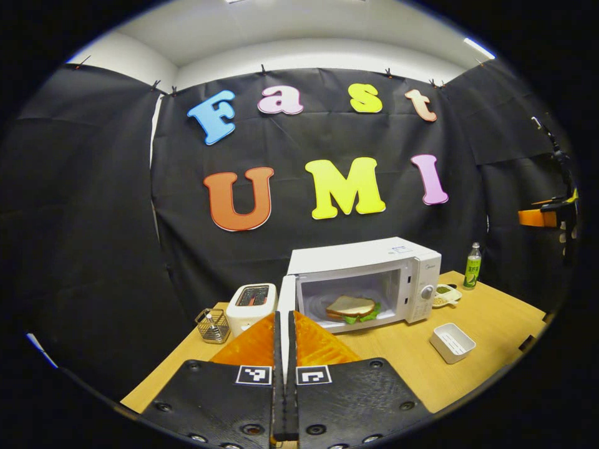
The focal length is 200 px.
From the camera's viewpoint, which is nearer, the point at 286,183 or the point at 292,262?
the point at 292,262

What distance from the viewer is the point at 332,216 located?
0.82 meters

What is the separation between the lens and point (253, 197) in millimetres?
794

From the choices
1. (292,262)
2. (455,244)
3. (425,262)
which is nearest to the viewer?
(425,262)

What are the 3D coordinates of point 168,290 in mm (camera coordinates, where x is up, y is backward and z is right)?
(-335, -709, -586)

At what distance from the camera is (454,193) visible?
31.49 inches

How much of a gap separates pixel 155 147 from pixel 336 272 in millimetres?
963

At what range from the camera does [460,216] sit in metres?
0.80

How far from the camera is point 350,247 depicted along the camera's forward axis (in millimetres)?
615

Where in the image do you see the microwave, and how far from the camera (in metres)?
[367, 282], 0.590 metres

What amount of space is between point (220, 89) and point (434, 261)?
1239 millimetres

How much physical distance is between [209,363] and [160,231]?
86.6cm

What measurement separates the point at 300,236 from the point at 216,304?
0.52 meters

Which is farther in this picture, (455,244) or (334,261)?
(455,244)

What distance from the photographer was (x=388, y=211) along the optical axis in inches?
33.01

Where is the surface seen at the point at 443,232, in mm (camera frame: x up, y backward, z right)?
(-41, -813, 723)

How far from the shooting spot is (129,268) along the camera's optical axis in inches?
21.52

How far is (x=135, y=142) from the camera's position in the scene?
56.2 centimetres
